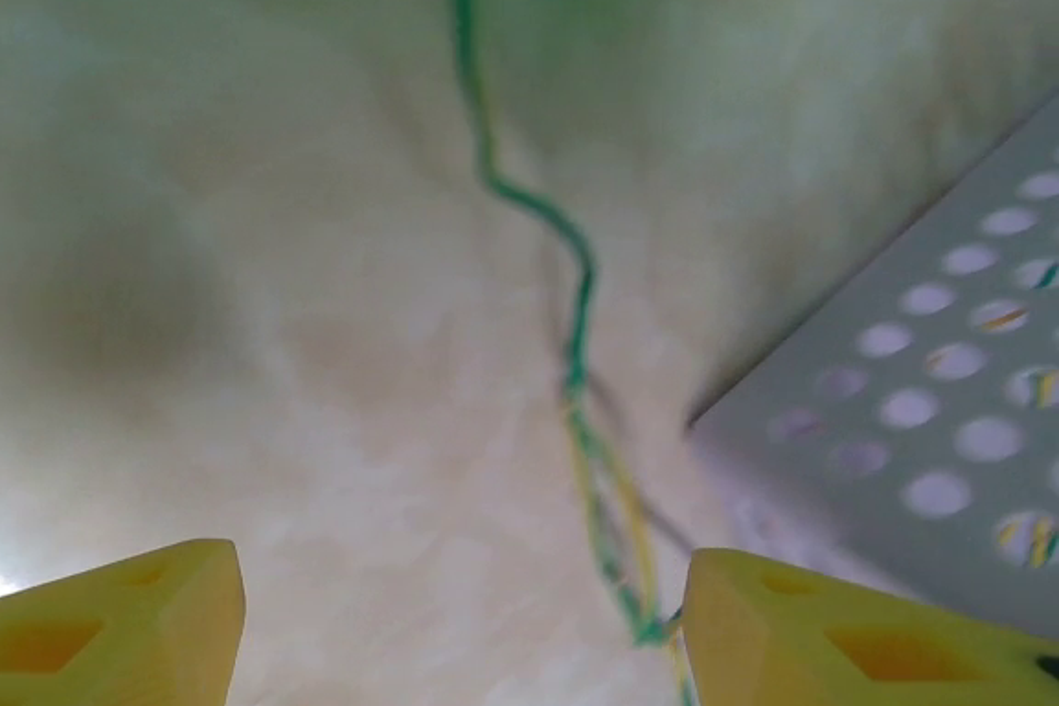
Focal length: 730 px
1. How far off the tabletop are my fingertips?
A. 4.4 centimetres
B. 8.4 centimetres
A
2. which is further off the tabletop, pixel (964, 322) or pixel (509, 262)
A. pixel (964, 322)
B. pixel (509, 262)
A
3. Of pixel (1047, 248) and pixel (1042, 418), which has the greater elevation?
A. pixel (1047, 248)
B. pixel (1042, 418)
B
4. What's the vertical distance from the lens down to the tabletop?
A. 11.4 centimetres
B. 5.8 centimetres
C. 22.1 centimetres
A
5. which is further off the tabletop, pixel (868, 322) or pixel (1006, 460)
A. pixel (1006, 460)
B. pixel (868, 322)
A
